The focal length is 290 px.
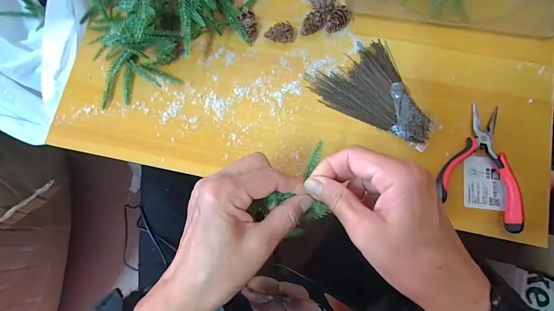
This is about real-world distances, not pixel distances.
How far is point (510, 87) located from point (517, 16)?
9.0cm

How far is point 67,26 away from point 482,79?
0.521 m

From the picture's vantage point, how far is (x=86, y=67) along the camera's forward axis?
1.231 feet

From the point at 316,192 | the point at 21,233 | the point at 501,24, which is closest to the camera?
the point at 316,192

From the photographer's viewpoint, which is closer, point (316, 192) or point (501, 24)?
point (316, 192)

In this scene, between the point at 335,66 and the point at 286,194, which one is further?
the point at 335,66

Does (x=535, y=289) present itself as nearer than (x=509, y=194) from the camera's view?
No

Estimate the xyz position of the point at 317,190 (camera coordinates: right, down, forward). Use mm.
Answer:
(31, 26, 217)

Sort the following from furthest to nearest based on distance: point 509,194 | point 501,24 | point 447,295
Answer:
point 501,24, point 509,194, point 447,295

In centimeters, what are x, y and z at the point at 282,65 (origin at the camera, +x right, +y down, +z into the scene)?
(0.7, -11.4, 36.5)

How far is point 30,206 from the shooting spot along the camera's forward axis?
16.84 inches

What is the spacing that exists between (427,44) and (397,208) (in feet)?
0.921

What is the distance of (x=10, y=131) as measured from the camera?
441 mm

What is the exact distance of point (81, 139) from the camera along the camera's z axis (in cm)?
36.0

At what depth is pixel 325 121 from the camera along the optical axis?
351 millimetres

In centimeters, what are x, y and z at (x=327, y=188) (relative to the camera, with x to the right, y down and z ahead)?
(3.7, 2.5, 21.3)

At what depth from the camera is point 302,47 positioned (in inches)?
14.52

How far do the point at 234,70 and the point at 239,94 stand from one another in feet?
0.107

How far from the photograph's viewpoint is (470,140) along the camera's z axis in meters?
0.329

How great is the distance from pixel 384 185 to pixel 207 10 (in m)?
0.281

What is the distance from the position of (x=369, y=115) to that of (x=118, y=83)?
0.317 m

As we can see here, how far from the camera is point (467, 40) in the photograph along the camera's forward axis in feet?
1.188

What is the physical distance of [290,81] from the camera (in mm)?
361
